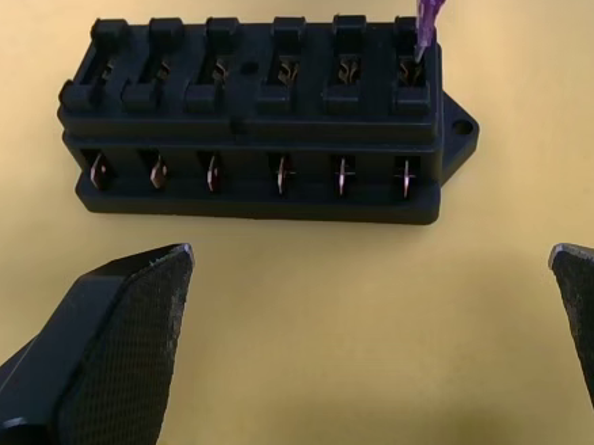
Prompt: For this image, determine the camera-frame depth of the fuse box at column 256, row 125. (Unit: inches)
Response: 5

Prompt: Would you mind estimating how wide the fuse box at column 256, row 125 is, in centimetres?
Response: 5

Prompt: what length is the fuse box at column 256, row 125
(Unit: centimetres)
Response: 10

